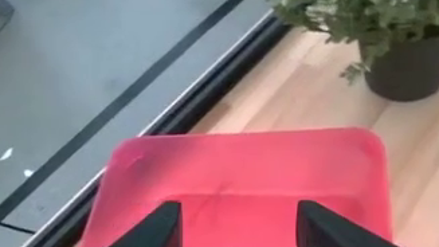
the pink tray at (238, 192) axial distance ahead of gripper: 22 centimeters
